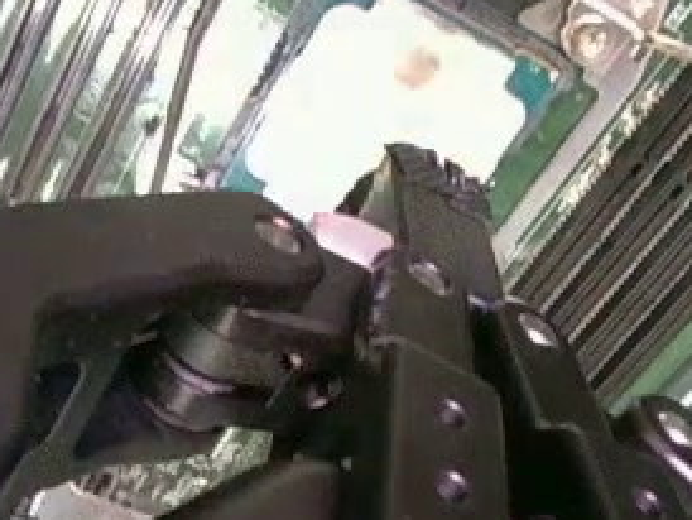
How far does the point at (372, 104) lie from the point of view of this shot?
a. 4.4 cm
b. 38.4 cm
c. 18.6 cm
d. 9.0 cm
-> c.
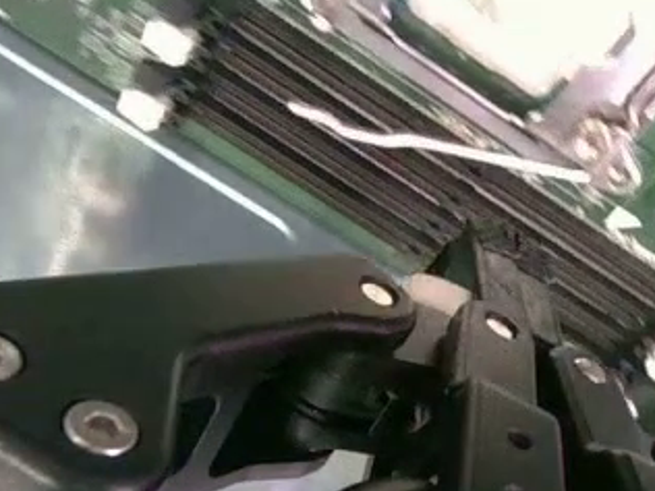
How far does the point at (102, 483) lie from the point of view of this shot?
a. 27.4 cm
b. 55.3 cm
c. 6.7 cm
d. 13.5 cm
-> c.
